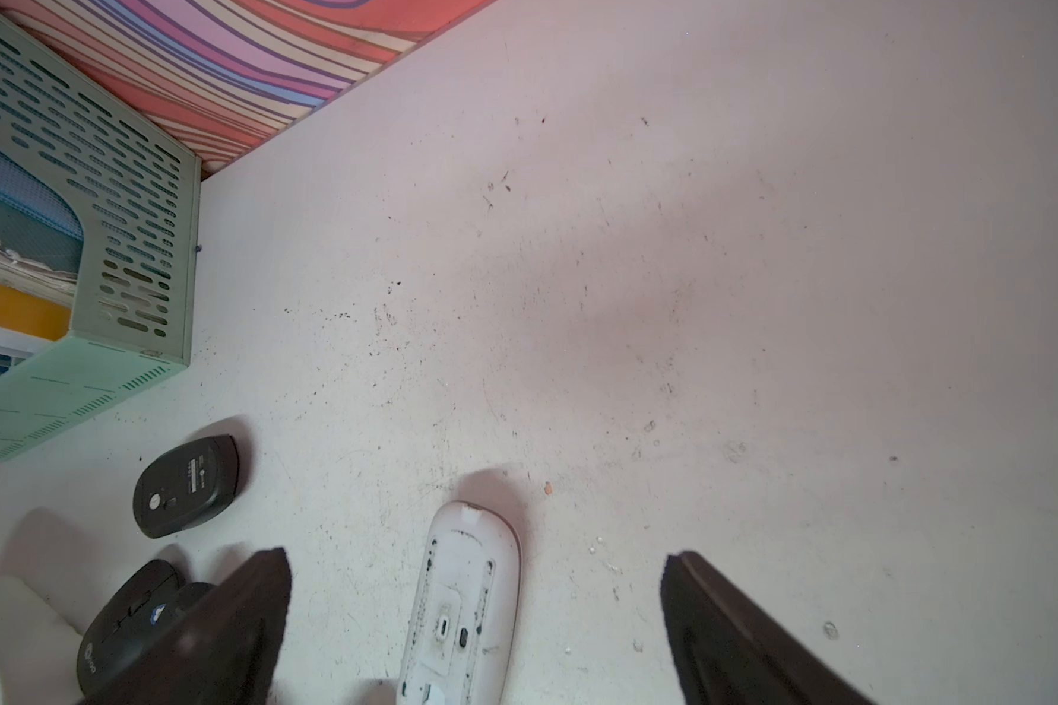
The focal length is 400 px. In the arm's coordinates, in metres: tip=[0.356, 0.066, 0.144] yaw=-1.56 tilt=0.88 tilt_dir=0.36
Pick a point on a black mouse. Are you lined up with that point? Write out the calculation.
Black mouse: at (152, 599)
Going straight down, the gripper lands at: (579, 536)
Gap right in the image ~ -0.317 m
Gap up in the image ~ -0.053 m
Image right, in the arm's axes = (cos(yaw), sin(yaw)) = (cos(-1.56), sin(-1.56)) = (0.011, -1.000)
Image up, in the arm's axes = (-sin(yaw), cos(yaw)) = (1.000, 0.011)
Move = gap right * image right + gap up * image up = -0.317 * (0.011, -1.000) + (-0.053) * (1.000, 0.011) = (-0.056, 0.316) m
New position = tip + move = (0.356, 0.066) + (-0.056, 0.316) = (0.300, 0.382) m
Distance to move = sqrt((-0.056)**2 + 0.316**2) = 0.321 m
Lined up (within 0.02 m)? 0.321 >= 0.02, so no
